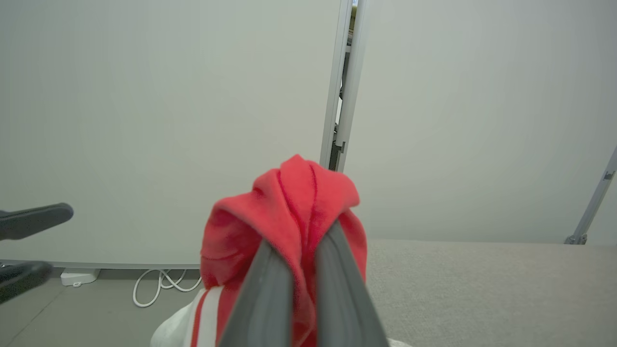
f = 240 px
**Figure out whether the spot at pixel [80, 252] or the spot at pixel [123, 33] is nearer the camera. Answer in a sentence.**
The spot at pixel [123, 33] is closest.

**i need the depth for the spot at pixel [525, 74]
Tell me briefly.**
Depth: 67.6 centimetres.

**Tell me how far into the scene the spot at pixel [515, 182] sits, measured from the camera. Tell me briefly.**
Estimated at 81.4 centimetres.

**For this image, determine the depth of the spot at pixel [384, 244]. Tell me briefly.**
Approximately 48.3 centimetres.

**How far into the scene is the spot at pixel [355, 98], counting from the camera? Answer in a sentence.**
That's 64.0 centimetres.

